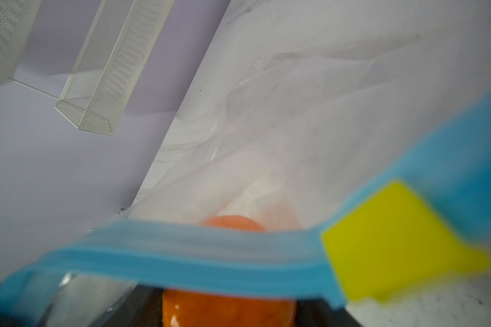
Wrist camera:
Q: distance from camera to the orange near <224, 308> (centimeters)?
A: 6.4
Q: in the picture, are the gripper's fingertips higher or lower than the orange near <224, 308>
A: higher
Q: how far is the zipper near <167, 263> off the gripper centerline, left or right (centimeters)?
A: left: 2.3
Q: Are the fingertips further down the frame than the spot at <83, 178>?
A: yes
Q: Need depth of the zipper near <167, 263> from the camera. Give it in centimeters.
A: 7.3
